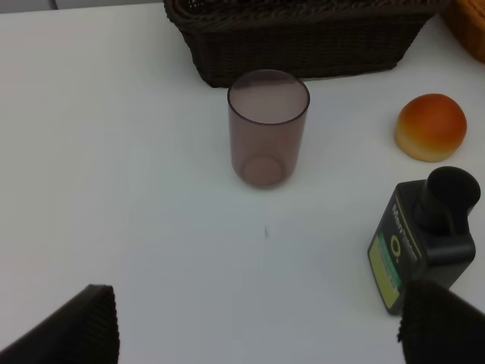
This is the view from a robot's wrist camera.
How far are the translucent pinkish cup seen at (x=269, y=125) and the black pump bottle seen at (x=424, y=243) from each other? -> roughly 14.1 cm
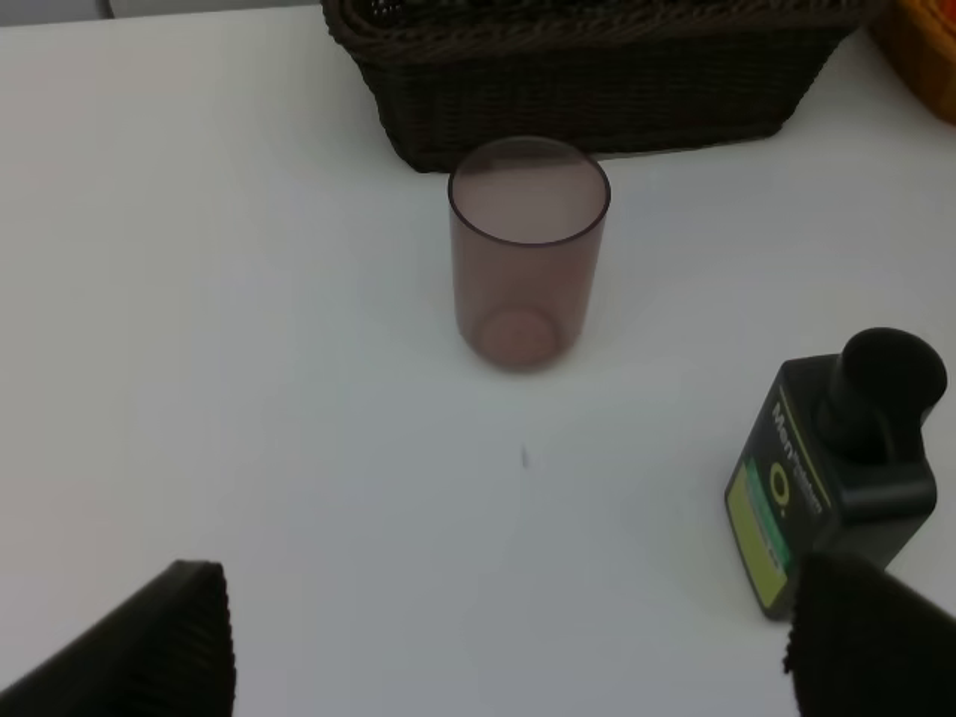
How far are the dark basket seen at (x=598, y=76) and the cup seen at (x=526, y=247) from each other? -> roughly 16.4 cm
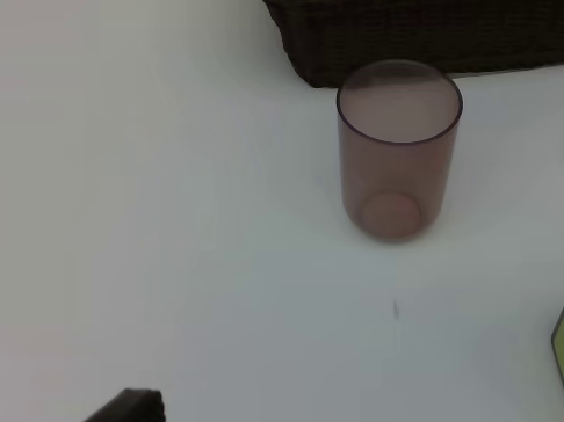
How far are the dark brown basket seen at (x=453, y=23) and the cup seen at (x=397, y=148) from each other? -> roughly 16.6 cm
